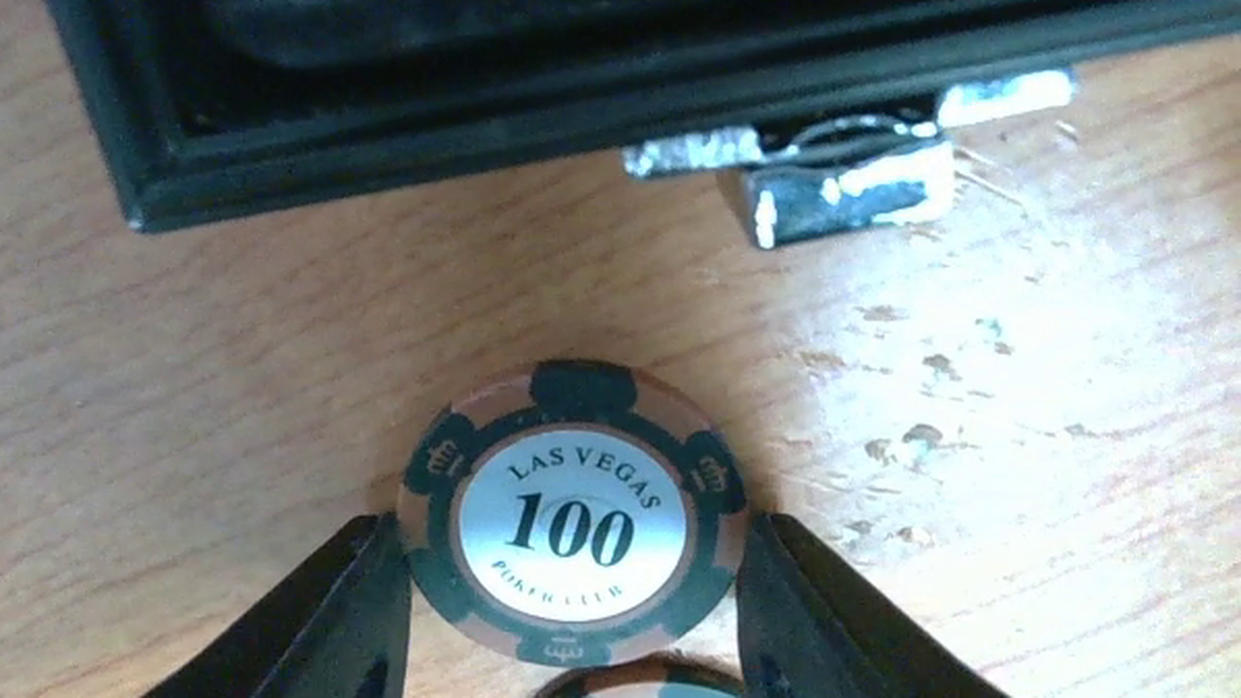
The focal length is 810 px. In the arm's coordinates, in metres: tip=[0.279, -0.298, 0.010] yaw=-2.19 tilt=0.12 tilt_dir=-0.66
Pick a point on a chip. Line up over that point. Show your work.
Chip: pixel (574, 514)
Where the gripper would land: (576, 563)
Error right in the picture ≈ 0.000 m
Error up in the picture ≈ 0.009 m
Picture right, in the arm's axes = (cos(yaw), sin(yaw)) = (cos(-2.19), sin(-2.19)) = (-0.580, -0.814)
Picture up, in the arm's axes = (-sin(yaw), cos(yaw)) = (0.814, -0.580)
Move = error right · picture right + error up · picture up = 0.000 · (-0.580, -0.814) + 0.009 · (0.814, -0.580) = (0.007, -0.005) m
New position = tip + move = (0.279, -0.298) + (0.007, -0.005) = (0.286, -0.303) m
Distance to move = √(0.007² + (-0.005)²) = 0.009 m
Lined up to begin with (within 0.02 m)? 0.009 < 0.02, so yes
